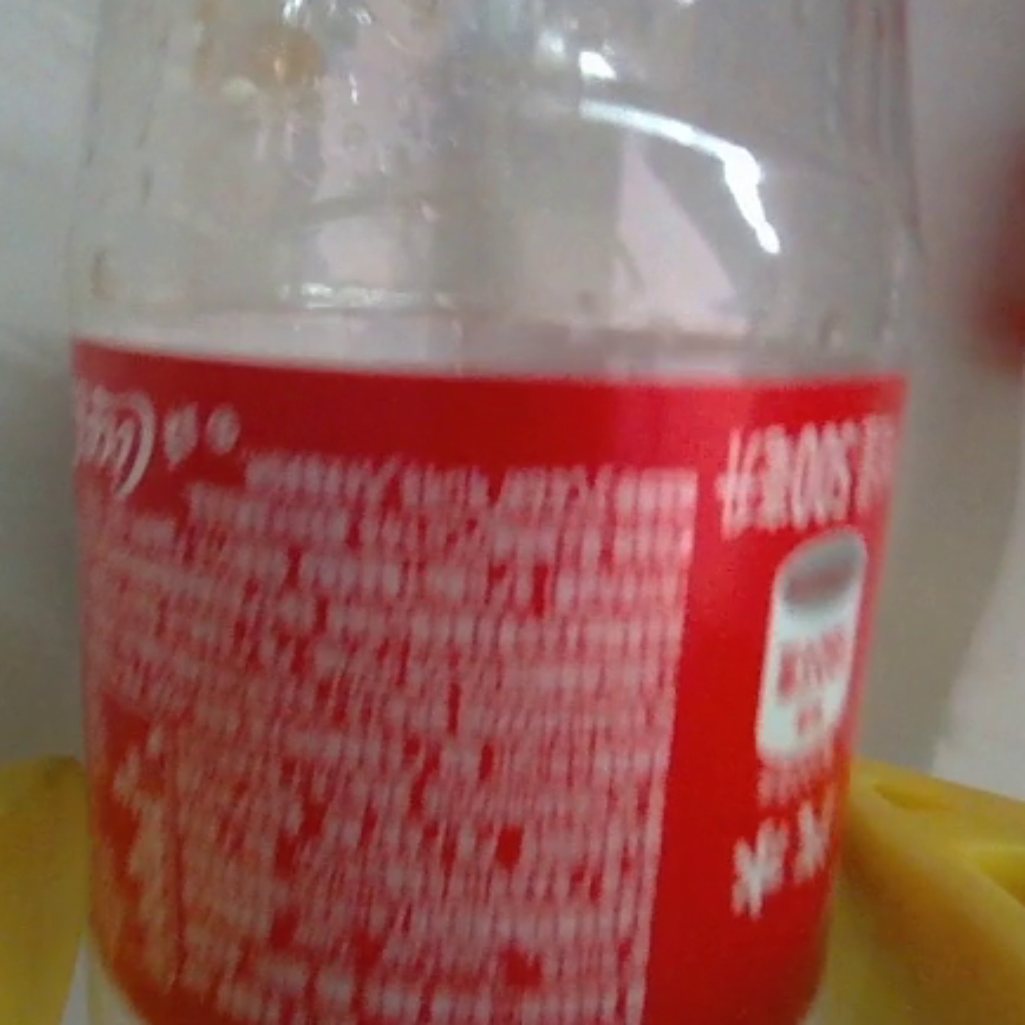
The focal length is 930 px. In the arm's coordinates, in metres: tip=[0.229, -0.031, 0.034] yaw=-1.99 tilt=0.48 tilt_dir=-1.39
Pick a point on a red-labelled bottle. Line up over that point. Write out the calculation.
Red-labelled bottle: pixel (464, 674)
Spot straight below the gripper: (432, 802)
Gap right in the image: about -0.010 m (as if seen from straight overhead; perspective puts the point's pixel right of the landing spot)
Gap up in the image: about 0.027 m
Image right, in the arm's axes = (cos(yaw), sin(yaw)) = (cos(-1.99), sin(-1.99)) = (-0.407, -0.913)
Image up, in the arm's axes = (-sin(yaw), cos(yaw)) = (0.913, -0.407)
Move = gap right * image right + gap up * image up = -0.010 * (-0.407, -0.913) + 0.027 * (0.913, -0.407) = (0.029, -0.002) m
Target = tip + move = (0.229, -0.031) + (0.029, -0.002) = (0.258, -0.033) m
Distance to move = sqrt(0.029^2 + (-0.002)^2) = 0.029 m
Already lined up (within 0.02 m)? 0.029 >= 0.02, so no
